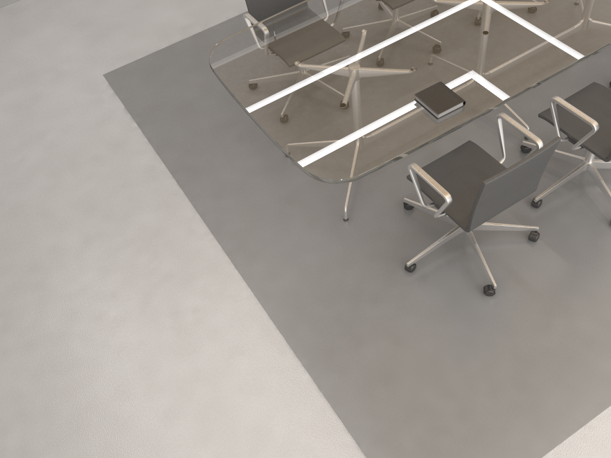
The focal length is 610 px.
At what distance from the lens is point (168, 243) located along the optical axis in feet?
11.5

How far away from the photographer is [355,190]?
3.60m

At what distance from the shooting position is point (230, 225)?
3.54 metres

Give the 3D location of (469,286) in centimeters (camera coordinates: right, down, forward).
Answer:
(83, 29, 312)

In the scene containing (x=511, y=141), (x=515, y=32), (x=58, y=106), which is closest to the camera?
(x=515, y=32)

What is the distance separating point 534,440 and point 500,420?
15 cm

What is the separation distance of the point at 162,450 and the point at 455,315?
1521 mm

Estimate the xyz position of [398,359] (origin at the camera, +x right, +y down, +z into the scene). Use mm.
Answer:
(442, 621, 2912)

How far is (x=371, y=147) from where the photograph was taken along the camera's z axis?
2792 mm

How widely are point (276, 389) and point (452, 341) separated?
0.87 metres

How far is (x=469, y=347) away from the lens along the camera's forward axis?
2.91m

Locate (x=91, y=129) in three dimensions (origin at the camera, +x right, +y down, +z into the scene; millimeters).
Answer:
(-1468, -680, 4221)

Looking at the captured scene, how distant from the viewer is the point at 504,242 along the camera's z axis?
3.26m

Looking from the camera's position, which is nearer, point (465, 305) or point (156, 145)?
point (465, 305)

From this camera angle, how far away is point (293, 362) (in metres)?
2.97

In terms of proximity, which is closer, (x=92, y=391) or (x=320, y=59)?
(x=92, y=391)

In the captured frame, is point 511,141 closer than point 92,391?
No

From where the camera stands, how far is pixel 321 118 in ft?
9.68

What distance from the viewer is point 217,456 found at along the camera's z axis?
2.73 meters

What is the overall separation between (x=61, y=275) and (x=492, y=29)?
271 centimetres

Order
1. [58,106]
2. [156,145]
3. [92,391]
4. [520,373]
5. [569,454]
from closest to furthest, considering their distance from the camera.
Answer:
[569,454], [520,373], [92,391], [156,145], [58,106]

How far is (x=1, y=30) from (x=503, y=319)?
4633 mm

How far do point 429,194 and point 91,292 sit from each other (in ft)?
6.18
